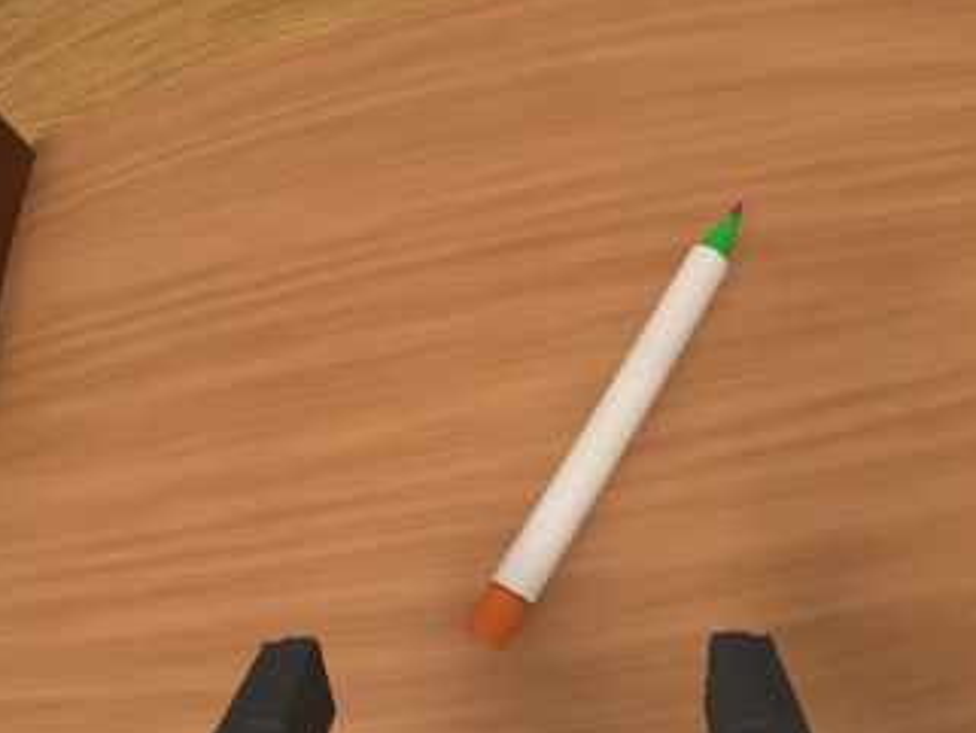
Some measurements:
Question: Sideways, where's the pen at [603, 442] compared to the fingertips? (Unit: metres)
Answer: 0.016 metres to the right

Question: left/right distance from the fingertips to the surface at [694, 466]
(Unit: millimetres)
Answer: 39 millimetres to the right

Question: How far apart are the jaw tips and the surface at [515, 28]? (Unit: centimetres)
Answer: about 22.7 centimetres

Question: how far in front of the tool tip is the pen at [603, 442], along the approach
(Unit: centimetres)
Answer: about 8.0 centimetres

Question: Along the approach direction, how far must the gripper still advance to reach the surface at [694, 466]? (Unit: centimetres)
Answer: about 8.3 centimetres

